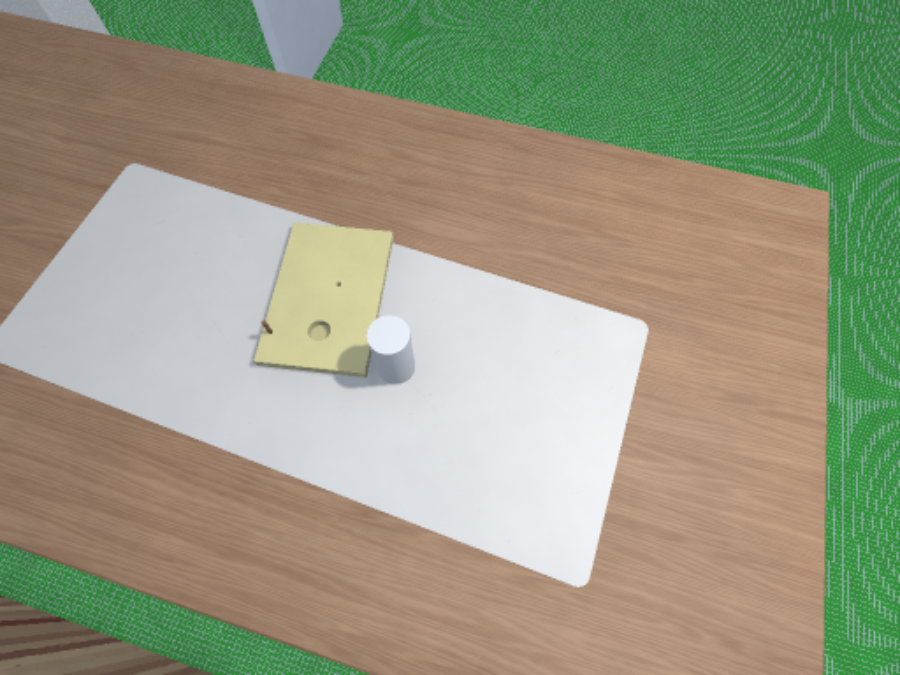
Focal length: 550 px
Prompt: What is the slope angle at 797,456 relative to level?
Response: ~0°

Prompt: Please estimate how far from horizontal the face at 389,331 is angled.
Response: ~0°

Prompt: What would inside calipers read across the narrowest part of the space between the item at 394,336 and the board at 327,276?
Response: ~0.3in

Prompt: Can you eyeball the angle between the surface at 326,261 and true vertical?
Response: ~90°

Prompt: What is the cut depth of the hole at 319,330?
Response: ~0.4in

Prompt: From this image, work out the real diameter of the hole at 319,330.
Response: ~0.8in

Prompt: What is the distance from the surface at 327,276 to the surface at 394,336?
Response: ~5.0in

